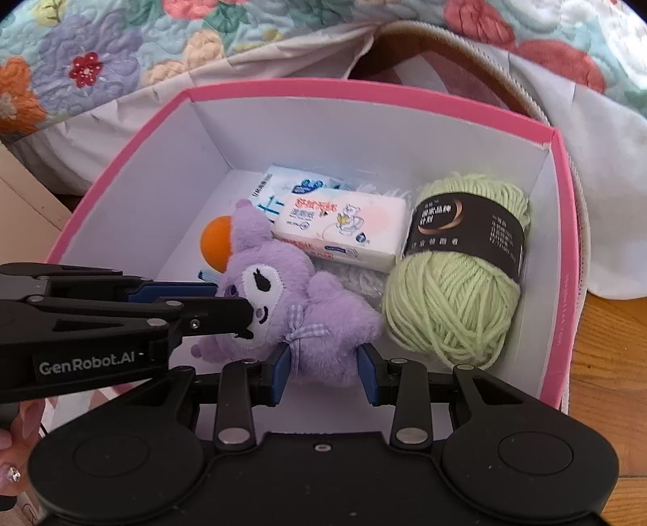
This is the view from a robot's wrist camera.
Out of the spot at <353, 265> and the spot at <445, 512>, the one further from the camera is the spot at <353, 265>.
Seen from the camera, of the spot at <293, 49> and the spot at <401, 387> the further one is the spot at <293, 49>.
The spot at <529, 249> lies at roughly 142 mm from the camera.
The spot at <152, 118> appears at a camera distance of 190 mm.
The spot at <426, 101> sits 141 mm from the camera.
